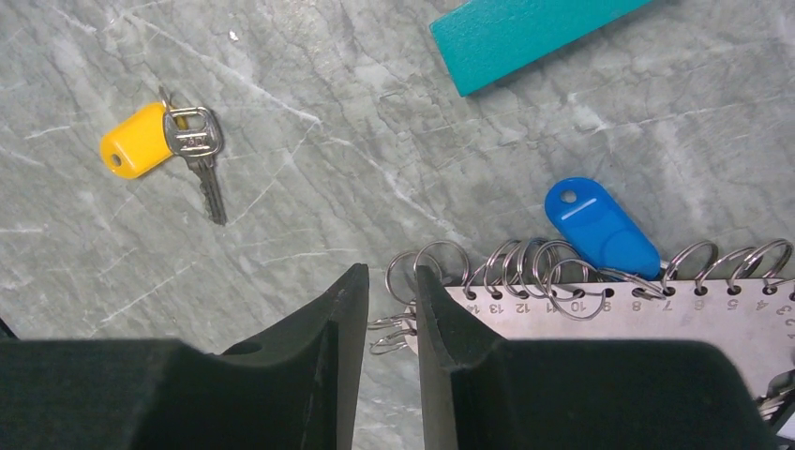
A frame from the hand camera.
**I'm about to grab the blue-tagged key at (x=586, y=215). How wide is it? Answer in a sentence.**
For the blue-tagged key at (x=586, y=215), the width is 2.1 cm.

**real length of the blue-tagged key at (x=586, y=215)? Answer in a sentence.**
Measured end to end, the blue-tagged key at (x=586, y=215) is approximately 4.4 cm.

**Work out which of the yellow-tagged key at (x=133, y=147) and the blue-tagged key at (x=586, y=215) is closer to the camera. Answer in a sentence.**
For the yellow-tagged key at (x=133, y=147) versus the blue-tagged key at (x=586, y=215), closer to the camera is the blue-tagged key.

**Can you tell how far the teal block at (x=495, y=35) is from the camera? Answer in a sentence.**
The photo places the teal block at (x=495, y=35) at a depth of 12.5 cm.

